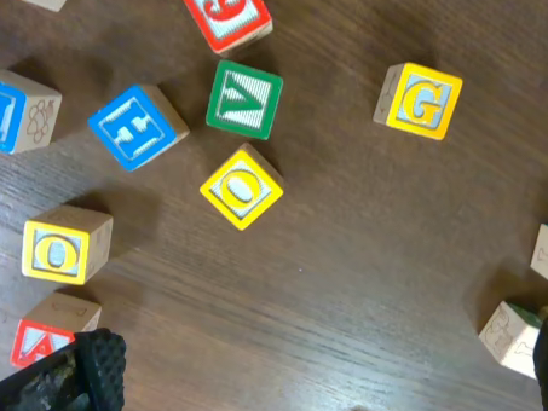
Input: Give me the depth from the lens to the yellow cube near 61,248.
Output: 208 millimeters
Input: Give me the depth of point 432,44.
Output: 203 millimeters
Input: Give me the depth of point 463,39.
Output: 202 millimeters
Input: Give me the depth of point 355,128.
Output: 217 millimeters
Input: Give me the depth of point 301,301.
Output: 247 millimeters
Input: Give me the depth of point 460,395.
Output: 265 millimeters
